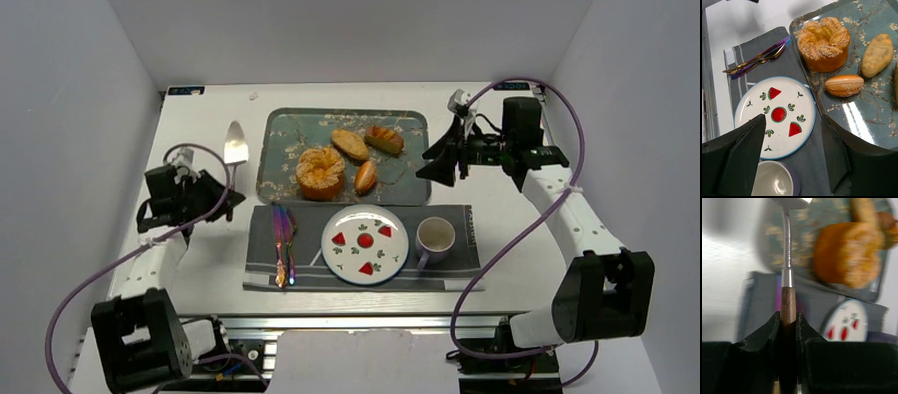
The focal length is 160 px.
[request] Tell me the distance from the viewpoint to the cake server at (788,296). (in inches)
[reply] 4.6 inches
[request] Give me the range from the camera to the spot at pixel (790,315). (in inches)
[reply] 4.6 inches
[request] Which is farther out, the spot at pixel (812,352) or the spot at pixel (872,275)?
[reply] the spot at pixel (872,275)
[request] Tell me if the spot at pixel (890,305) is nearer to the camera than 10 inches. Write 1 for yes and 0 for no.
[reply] 0
